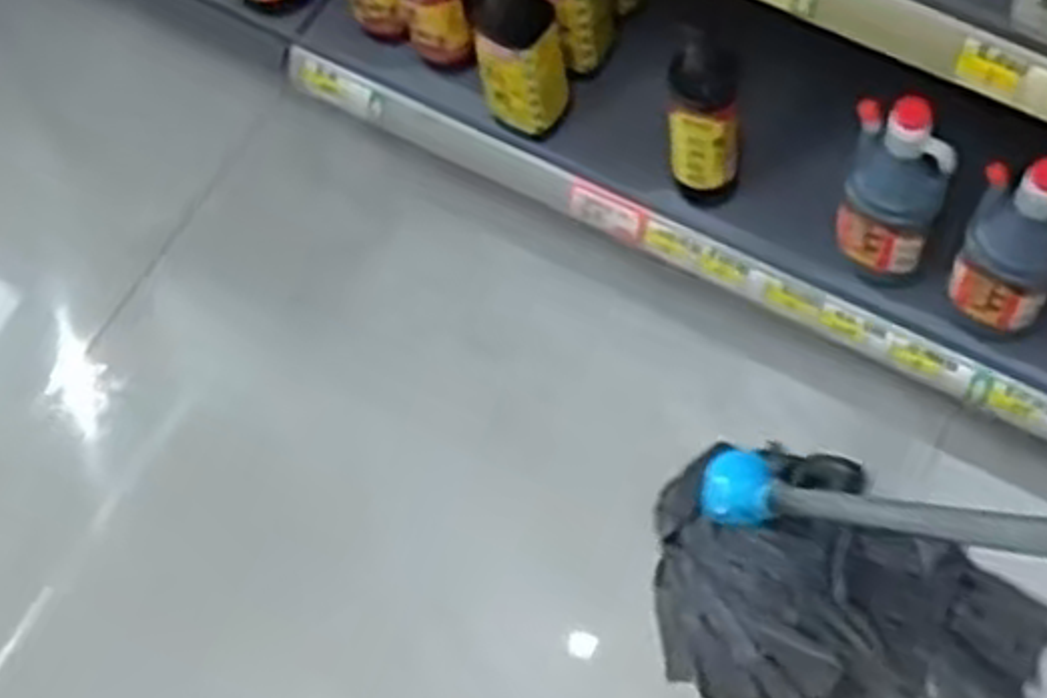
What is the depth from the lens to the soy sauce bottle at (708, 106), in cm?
118.8
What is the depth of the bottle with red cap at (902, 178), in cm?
114.9
